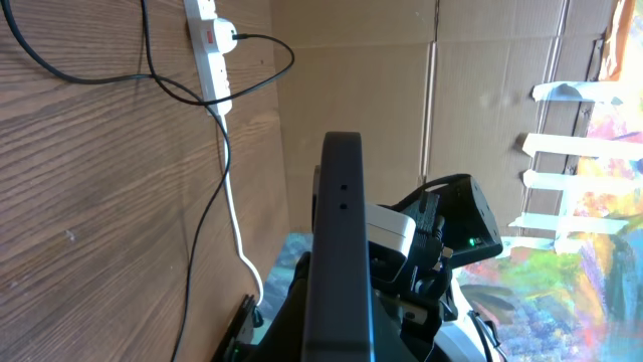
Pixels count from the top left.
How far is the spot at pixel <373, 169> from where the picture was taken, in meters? Approximately 1.009 meters.
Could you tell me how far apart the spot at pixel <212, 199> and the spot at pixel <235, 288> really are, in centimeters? Roughly 21.5 centimeters in a straight line.
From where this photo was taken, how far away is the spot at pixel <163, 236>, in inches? I'd say 17.6 inches.
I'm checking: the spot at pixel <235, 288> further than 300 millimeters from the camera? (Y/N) Y
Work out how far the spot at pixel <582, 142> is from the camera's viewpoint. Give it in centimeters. Maybe 89.5 centimeters.
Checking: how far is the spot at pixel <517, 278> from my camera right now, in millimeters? 1071 millimeters.
